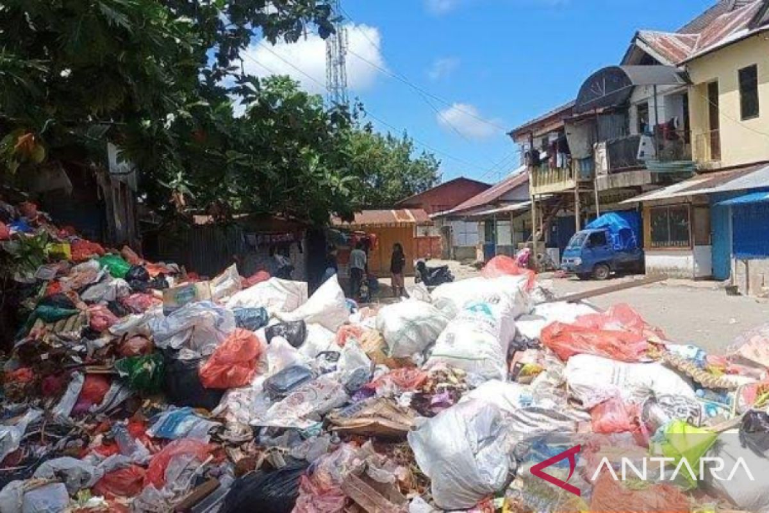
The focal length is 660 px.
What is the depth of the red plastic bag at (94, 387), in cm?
483.2
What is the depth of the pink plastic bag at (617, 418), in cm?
367.6
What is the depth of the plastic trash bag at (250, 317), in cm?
577.0
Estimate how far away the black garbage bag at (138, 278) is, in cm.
752.7
